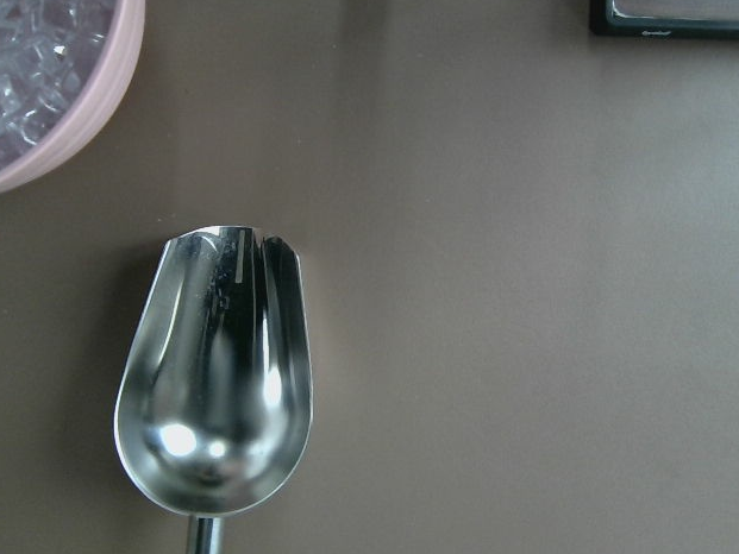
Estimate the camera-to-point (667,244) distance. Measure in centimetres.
33.3 cm

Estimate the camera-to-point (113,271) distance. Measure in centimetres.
31.1 cm

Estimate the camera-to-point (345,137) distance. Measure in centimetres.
31.5 cm

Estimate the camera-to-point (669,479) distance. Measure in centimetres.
34.3 cm

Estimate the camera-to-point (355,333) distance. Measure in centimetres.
32.3 cm

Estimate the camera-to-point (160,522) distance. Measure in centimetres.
32.2 cm

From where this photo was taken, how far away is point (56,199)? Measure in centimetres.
30.6 cm

